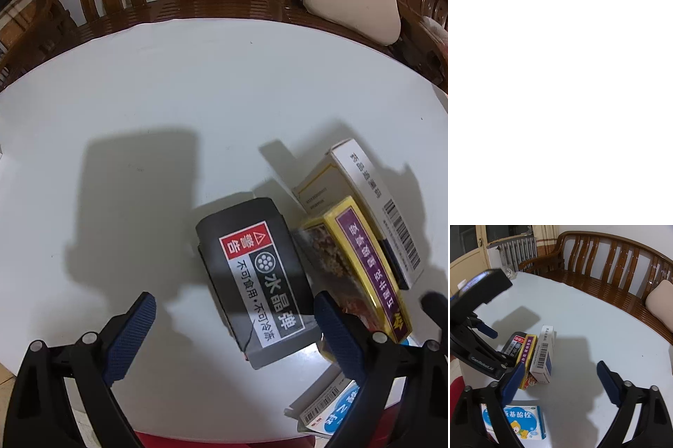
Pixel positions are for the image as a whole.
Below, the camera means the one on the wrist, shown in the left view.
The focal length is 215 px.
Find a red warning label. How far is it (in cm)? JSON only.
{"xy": [245, 239], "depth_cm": 11.6}
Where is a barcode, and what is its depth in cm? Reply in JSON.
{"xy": [401, 233], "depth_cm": 8.5}
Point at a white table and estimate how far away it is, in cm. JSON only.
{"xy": [131, 105], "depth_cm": 14.9}
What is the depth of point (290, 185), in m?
0.147
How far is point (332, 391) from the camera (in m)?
0.120
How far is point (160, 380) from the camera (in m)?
0.130
